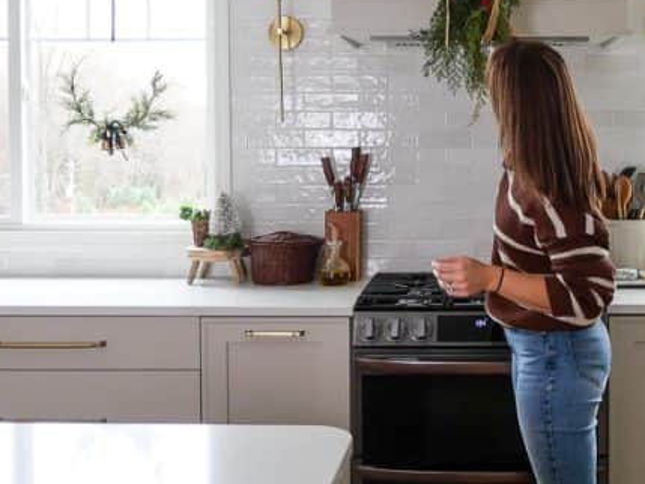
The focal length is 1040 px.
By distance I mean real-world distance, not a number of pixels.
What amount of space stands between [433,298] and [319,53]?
110 cm

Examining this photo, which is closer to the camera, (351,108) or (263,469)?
(263,469)

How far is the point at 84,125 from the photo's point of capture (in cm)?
410

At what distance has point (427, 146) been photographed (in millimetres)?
3768

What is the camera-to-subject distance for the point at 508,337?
2.56 meters

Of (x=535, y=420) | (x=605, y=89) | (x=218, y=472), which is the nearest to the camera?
(x=218, y=472)

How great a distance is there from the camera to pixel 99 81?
408 centimetres

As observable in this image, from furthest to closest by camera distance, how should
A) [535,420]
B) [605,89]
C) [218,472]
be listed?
[605,89]
[535,420]
[218,472]

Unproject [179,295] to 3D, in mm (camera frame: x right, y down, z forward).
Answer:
(-460, 172, 3575)

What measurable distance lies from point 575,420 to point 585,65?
1622 mm

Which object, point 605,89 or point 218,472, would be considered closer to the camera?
point 218,472

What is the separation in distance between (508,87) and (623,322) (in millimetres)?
1102

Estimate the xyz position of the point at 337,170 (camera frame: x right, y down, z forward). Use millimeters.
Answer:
(59, -264, 3841)

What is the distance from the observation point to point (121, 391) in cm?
340

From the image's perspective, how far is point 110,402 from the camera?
11.2 ft

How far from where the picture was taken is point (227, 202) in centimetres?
382

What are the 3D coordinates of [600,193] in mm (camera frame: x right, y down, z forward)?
(679, -118, 2469)

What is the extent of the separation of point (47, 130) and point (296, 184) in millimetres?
1000

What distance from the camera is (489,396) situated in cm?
311

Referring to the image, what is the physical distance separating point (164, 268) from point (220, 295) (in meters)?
0.51

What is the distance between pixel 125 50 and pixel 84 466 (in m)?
2.61

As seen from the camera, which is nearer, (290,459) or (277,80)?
(290,459)

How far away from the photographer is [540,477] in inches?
100
